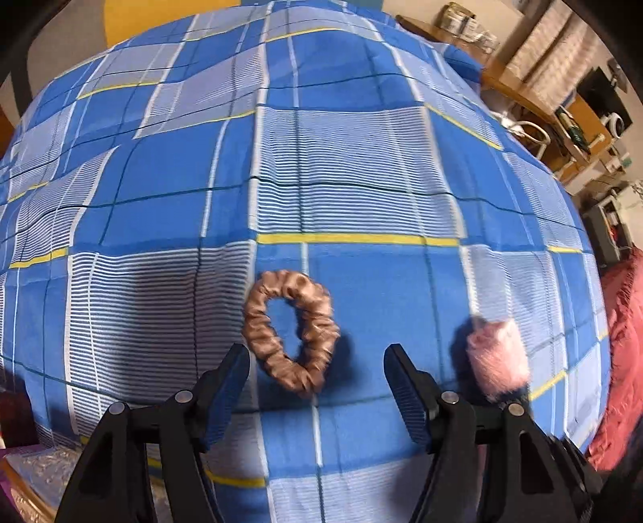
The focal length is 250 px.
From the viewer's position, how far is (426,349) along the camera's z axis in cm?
15.7

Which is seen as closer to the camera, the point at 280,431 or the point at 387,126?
the point at 280,431

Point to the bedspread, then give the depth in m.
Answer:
(362, 169), 0.192 m

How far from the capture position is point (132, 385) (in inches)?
4.72

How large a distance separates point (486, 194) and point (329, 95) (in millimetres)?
199

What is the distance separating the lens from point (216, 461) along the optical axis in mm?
113

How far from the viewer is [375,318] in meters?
0.159

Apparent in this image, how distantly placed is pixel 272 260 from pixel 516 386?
0.628 ft

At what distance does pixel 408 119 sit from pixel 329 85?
9.8cm

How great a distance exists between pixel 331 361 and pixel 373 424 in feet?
0.171

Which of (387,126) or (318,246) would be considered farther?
(387,126)

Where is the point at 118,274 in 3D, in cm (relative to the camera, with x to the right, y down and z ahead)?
(-14.5, -0.4, 13.9)

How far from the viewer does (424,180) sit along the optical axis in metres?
0.197

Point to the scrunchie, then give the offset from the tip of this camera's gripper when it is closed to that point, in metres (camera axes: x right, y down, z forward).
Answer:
(290,331), offset (-0.015, -0.004, 0.018)

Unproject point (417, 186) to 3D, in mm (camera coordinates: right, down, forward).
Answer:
(90, -84, 195)

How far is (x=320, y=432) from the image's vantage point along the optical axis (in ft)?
0.436

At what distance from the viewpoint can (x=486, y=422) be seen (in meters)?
0.061

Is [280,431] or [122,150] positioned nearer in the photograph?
[280,431]

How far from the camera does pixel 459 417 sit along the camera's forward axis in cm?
6.2
